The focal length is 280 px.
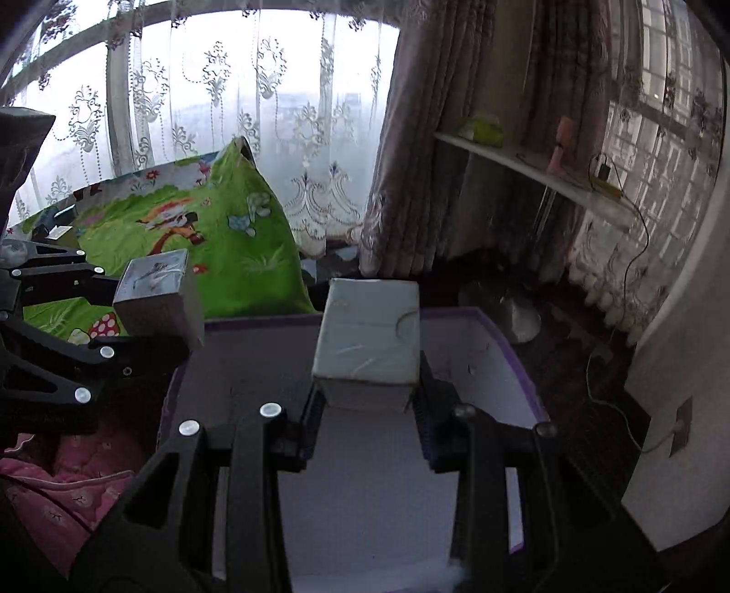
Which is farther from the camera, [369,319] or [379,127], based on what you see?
[379,127]

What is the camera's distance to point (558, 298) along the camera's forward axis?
131.8 centimetres

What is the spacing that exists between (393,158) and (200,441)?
3.006ft

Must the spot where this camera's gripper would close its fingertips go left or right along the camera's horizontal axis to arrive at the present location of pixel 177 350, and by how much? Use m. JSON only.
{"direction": "left", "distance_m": 0.100}

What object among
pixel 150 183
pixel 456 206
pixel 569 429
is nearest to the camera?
pixel 150 183

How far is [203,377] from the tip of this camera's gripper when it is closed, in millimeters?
218

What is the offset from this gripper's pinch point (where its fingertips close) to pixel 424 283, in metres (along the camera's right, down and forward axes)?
(0.263, -0.057, 1.179)

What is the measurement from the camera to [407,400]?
95 mm

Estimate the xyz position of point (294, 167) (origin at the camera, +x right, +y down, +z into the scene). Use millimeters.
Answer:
(-242, -395, 851)

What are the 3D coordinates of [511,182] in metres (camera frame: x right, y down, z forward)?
(0.718, -0.527, 1.213)

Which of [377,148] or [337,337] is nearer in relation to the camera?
[337,337]

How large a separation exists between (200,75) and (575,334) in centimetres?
180.8

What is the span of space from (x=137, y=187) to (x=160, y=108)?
225 millimetres

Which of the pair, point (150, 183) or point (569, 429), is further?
point (569, 429)

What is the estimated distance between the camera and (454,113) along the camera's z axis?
77.3 centimetres

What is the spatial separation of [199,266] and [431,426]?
0.34 meters

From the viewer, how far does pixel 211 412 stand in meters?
0.24

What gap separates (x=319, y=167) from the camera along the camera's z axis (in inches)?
35.48

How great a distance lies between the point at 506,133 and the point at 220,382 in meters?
1.27

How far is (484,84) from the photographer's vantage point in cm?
75.9

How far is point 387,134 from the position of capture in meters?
0.81

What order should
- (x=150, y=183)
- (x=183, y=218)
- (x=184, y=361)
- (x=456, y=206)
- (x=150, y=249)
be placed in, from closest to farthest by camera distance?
(x=184, y=361)
(x=150, y=249)
(x=183, y=218)
(x=150, y=183)
(x=456, y=206)

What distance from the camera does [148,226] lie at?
0.40 meters

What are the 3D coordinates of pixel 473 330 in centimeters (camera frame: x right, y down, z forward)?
(11.2, 4.6, 28.4)

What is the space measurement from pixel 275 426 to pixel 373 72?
40.30 inches

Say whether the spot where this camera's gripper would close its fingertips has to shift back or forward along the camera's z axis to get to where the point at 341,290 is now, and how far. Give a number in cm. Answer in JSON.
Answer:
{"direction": "back", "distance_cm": 2.3}

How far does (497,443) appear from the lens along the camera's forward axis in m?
0.06
